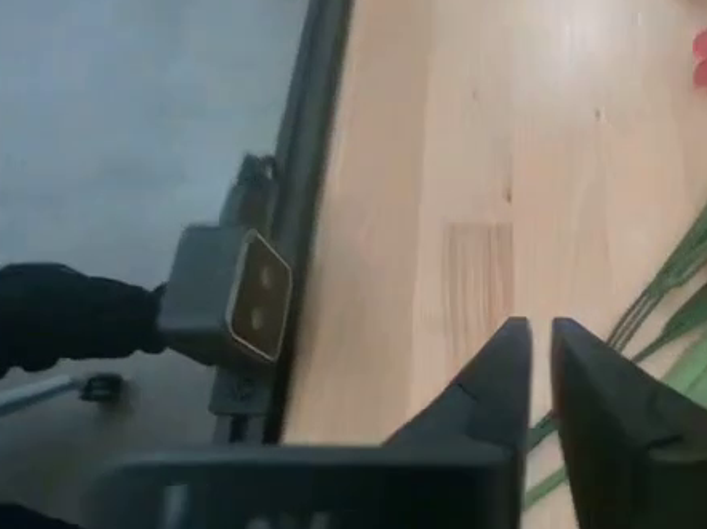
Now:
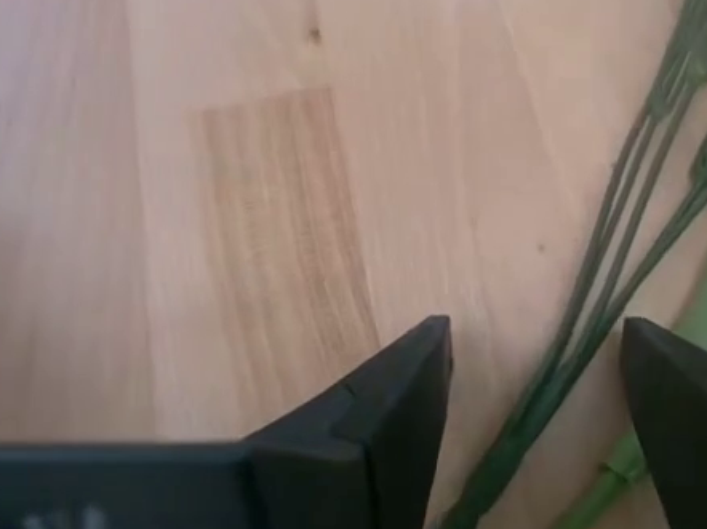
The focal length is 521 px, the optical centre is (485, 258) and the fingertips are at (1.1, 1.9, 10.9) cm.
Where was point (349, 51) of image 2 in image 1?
[523, 210]
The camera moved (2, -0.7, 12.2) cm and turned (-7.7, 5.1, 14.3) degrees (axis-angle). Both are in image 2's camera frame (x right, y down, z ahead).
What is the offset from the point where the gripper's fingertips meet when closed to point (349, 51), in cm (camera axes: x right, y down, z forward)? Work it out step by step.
In image 1: (523, 210)
Lens distortion: small
Corrected for the turn = (523, 210) rotated by (7.7, -5.1, -14.3) degrees = (455, 137)
Parallax in x = 455 − 349 = 106 px
Pixels from centre = 455 − 485 = -30 px
Depth = (focal length × move right − pixels from centre × move ahead) / parallax = (521 × 2 − (-30) × 12.2) / 106 = (1042 − (-366)) / 106 = 1408 / 106 = 13.3 cm
Right of the camera = (x − centre x) × depth / focal length = (349 − 485) × 13.3 / 521 = -3.5 cm
Down from the camera = (y − centre y) × depth / focal length = (51 − 258) × 13.3 / 521 = -5.3 cm
From the fingertips = (right, down, depth) − fingertips = (-3.5, -5.3, 13.3) − (1.1, 1.9, 10.9) = (-4.6, -7.2, 2.4) cm
Is that point where the fingertips would close? no
